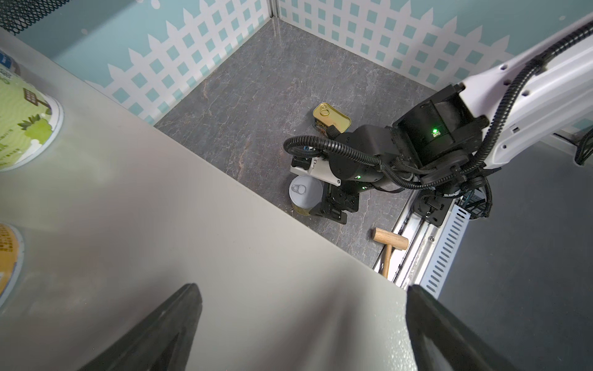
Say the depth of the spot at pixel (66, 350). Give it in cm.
12.0 cm
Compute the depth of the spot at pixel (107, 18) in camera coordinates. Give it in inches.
18.2 in
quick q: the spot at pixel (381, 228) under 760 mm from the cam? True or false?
True
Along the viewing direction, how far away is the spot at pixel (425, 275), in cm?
43.8 cm
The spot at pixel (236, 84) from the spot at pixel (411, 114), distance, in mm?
576 mm
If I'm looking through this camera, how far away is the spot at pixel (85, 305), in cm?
12.8 cm
